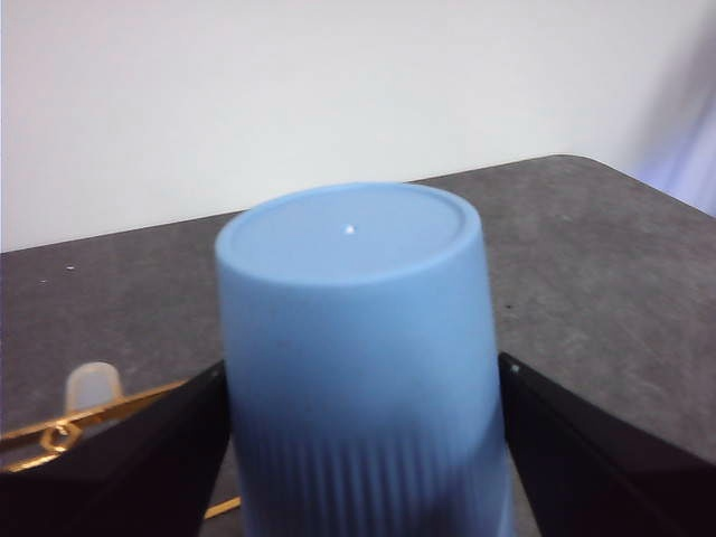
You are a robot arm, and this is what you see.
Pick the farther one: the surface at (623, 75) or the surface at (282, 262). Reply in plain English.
The surface at (623, 75) is the more distant one.
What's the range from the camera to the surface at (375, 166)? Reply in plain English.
Roughly 66.1 centimetres from the viewpoint.
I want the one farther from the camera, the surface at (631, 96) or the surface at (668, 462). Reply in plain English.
It would be the surface at (631, 96).
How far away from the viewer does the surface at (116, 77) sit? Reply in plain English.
It's roughly 49.1 centimetres from the lens.
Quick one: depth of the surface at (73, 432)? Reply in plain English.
Somewhere near 18.7 centimetres.
